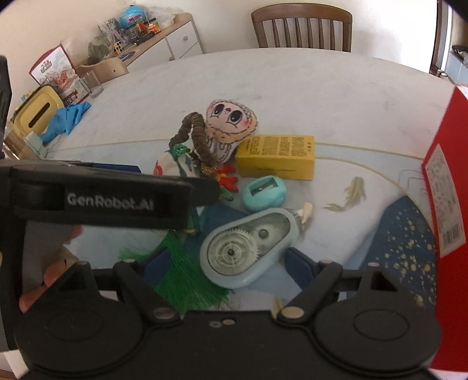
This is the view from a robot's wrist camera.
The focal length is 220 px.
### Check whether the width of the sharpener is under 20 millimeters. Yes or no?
no

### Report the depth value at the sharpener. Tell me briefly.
Roughly 180 millimeters.

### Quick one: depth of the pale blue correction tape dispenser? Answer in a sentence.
The camera is 164 millimeters from the pale blue correction tape dispenser.

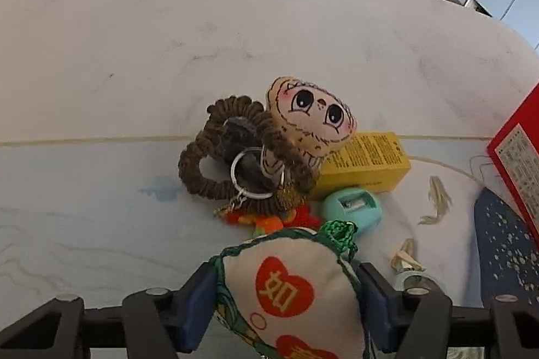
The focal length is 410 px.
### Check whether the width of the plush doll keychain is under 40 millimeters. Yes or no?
no

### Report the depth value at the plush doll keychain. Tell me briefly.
Roughly 220 millimeters.

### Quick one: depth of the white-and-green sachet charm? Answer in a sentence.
The camera is 129 millimeters from the white-and-green sachet charm.

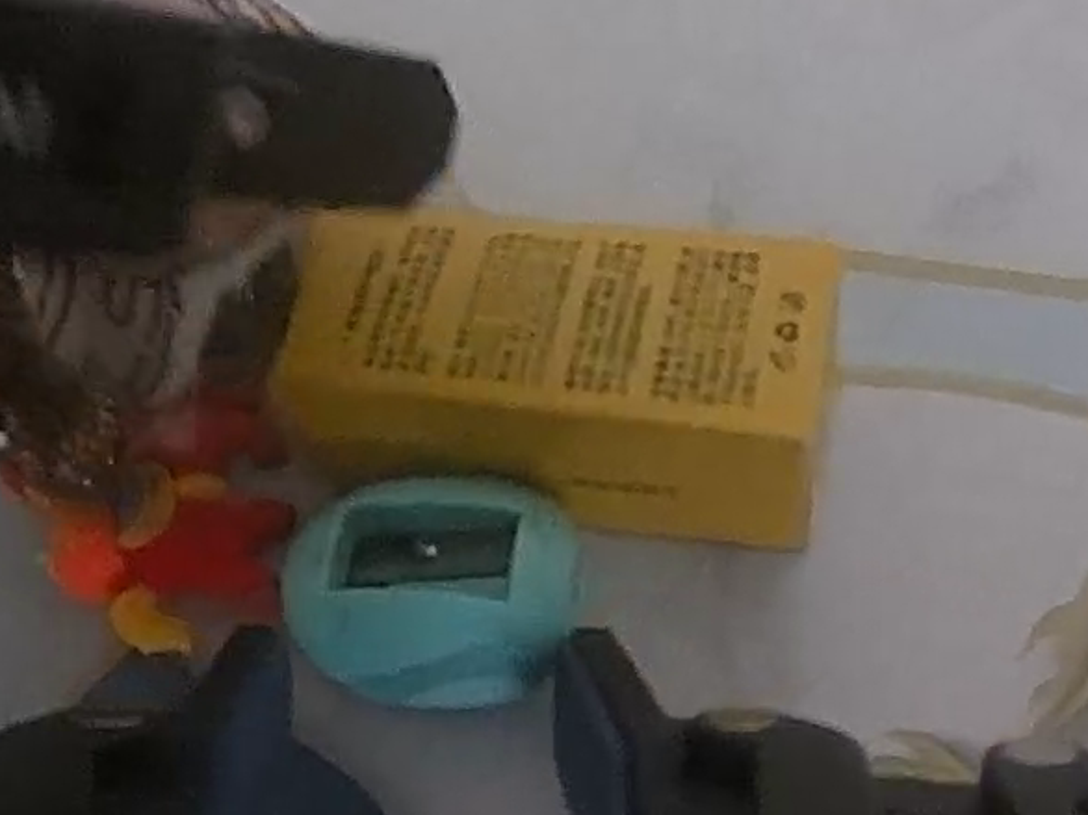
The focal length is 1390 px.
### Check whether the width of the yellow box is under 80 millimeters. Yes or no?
yes

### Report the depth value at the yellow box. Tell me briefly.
Roughly 173 millimeters.

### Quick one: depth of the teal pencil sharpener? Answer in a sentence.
The camera is 168 millimeters from the teal pencil sharpener.

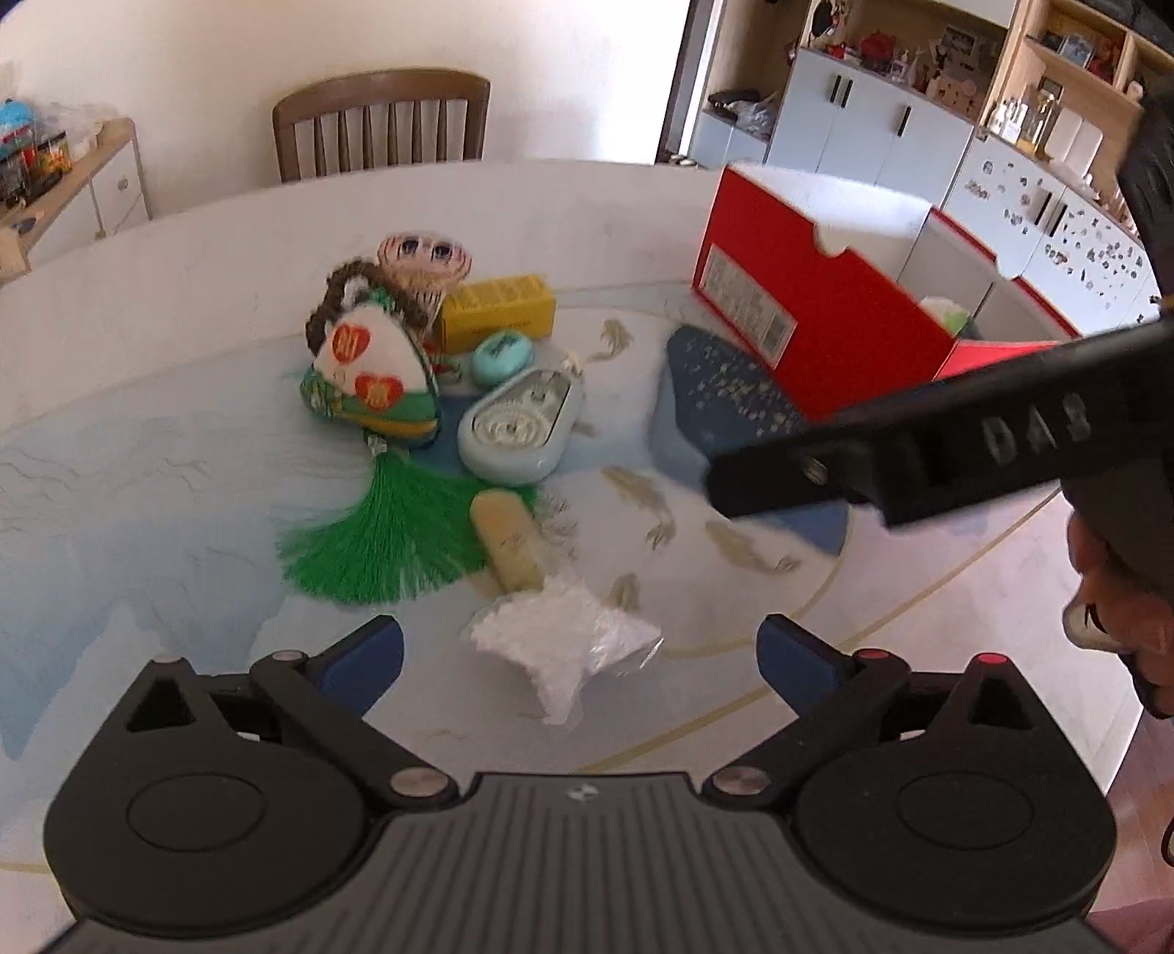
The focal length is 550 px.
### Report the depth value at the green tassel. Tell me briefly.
Roughly 238 millimeters.

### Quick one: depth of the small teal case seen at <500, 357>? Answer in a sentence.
The camera is 294 millimeters from the small teal case seen at <500, 357>.

